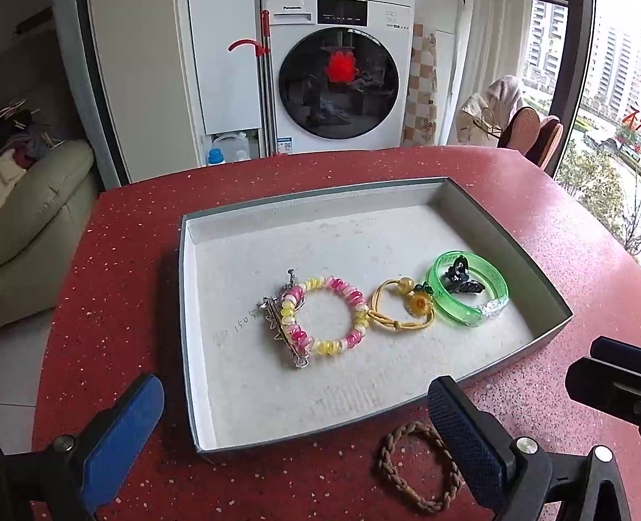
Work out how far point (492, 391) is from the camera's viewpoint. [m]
0.191 meters
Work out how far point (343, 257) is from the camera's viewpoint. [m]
0.278 meters
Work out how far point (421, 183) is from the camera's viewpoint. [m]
0.331 meters
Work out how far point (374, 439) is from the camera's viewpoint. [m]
0.168 meters
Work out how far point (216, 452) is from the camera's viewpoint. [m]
0.128 meters
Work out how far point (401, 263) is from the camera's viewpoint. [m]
0.276 meters
